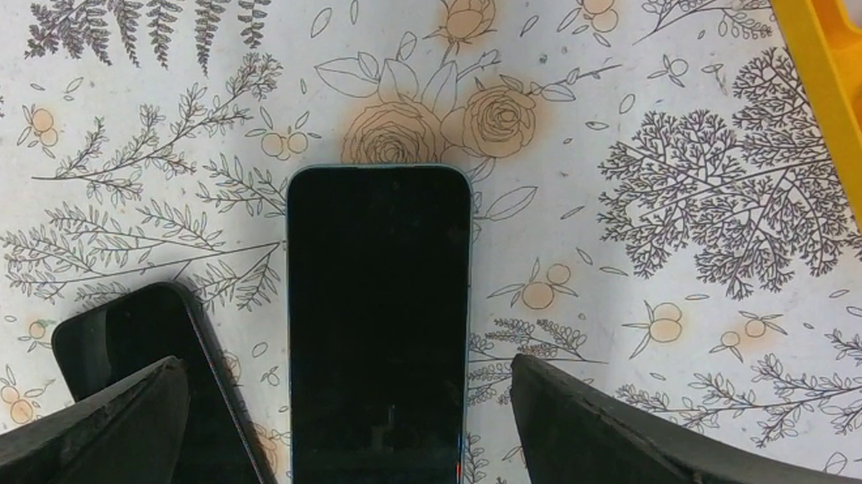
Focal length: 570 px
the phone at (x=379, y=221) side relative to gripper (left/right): Right.
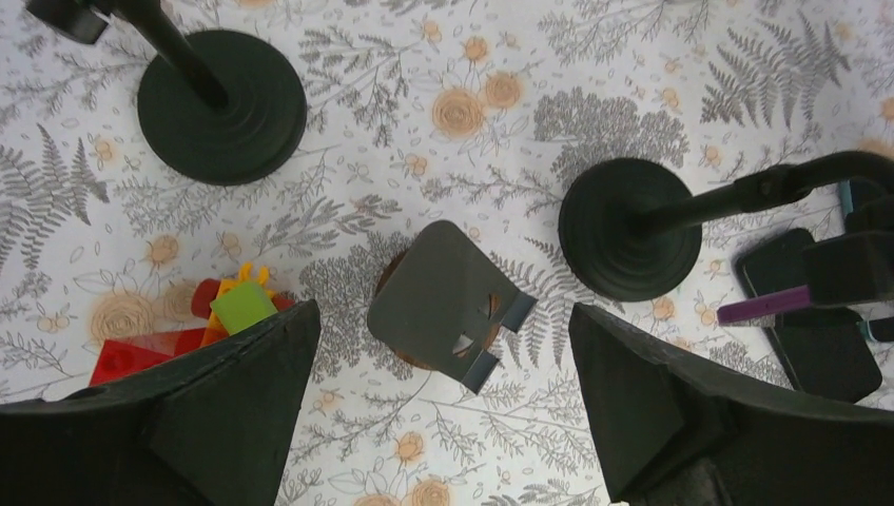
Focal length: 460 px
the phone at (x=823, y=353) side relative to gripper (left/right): Right.
